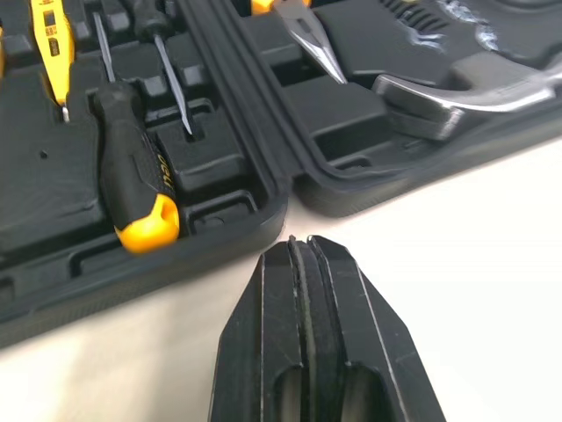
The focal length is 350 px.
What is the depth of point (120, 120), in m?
0.14
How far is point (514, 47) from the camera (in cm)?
17.2
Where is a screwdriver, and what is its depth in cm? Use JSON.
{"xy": [51, 28], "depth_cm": 17.8}
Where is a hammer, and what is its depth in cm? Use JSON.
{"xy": [504, 85], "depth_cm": 15.5}
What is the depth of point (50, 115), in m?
0.15
